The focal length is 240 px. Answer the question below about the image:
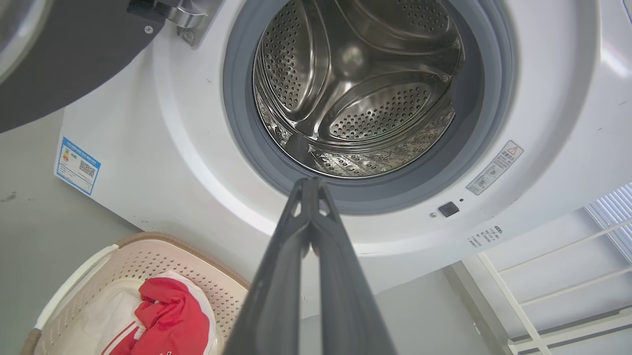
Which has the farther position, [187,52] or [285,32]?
[285,32]

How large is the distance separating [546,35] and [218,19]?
34.4 centimetres

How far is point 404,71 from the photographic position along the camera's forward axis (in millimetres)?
625

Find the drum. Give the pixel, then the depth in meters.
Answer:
[355, 93], 0.678 meters

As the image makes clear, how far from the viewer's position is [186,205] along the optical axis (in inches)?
16.53

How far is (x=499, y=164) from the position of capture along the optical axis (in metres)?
0.32

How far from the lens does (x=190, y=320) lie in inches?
13.99

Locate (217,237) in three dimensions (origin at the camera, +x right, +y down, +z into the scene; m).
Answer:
(-0.180, 0.123, 0.457)

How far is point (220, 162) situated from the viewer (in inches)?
15.02

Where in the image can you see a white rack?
[513, 301]

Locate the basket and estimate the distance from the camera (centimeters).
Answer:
[98,266], 31.6 centimeters

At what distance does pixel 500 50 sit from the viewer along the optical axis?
0.24 m

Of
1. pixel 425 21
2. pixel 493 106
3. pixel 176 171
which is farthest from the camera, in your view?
pixel 425 21

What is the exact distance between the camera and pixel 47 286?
0.36 meters

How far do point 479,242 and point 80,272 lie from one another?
538mm

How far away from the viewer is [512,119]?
283 mm

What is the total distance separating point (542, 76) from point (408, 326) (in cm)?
98.7

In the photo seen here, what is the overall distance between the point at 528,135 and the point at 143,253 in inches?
23.02

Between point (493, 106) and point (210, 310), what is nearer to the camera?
point (493, 106)

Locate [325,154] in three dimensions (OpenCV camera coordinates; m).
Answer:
(0.035, -0.054, 0.740)
